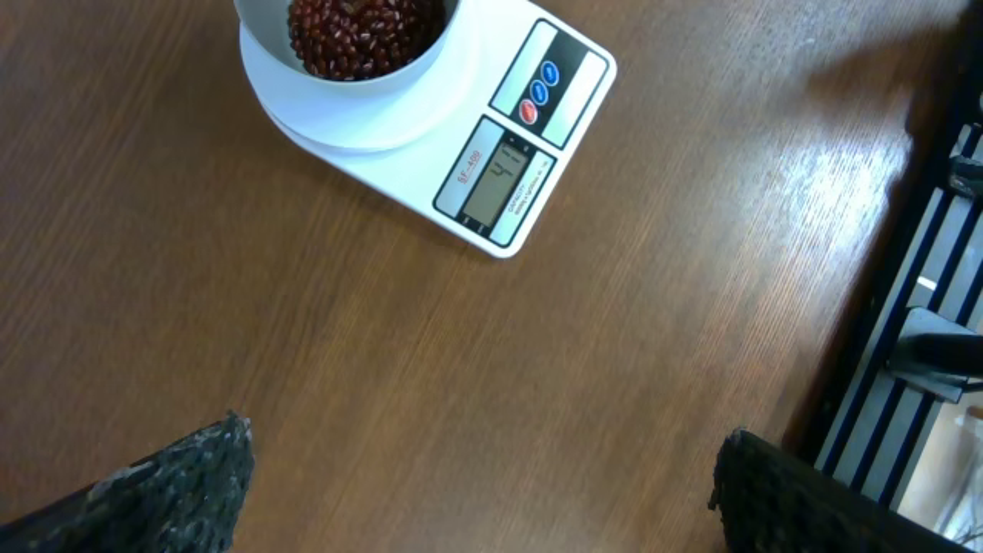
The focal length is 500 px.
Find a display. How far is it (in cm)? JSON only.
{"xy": [507, 166], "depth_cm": 31.8}
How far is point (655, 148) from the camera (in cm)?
34.0
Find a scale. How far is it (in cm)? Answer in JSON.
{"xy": [458, 143], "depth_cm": 31.4}
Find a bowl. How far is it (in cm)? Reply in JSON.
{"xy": [271, 31], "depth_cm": 27.3}
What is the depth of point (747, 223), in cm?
33.8
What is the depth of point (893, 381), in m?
0.318
